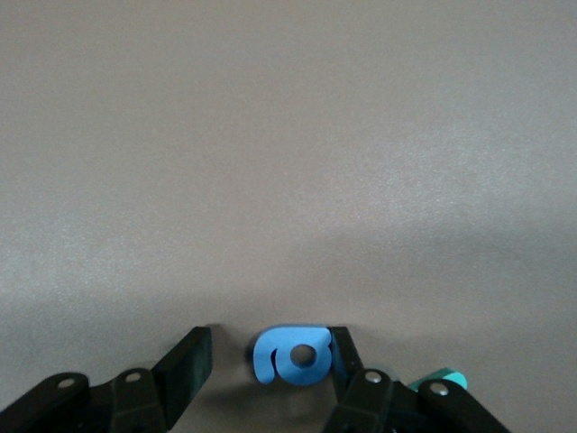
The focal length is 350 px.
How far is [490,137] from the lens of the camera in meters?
0.17

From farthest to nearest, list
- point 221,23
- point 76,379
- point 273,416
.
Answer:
point 221,23 > point 273,416 > point 76,379

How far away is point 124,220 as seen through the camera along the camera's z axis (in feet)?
0.52

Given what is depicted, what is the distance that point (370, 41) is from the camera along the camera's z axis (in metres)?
0.17

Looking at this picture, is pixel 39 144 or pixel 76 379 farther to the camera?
pixel 39 144

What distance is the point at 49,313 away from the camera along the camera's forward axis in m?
0.15

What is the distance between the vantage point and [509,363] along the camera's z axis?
0.16 meters

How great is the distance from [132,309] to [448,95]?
179 millimetres

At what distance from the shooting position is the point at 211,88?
167 mm

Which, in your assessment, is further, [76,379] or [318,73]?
[318,73]

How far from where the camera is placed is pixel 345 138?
166 millimetres

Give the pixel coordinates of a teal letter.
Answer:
[444,379]

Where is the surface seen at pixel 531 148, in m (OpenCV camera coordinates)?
(0.117, -0.035, 0.169)

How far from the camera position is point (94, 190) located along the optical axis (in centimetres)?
15.9

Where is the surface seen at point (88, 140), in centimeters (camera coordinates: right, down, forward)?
(-9.5, -3.7, 16.2)

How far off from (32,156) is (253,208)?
0.10m

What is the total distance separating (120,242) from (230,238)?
5.0 centimetres

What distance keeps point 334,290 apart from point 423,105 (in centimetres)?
9.9
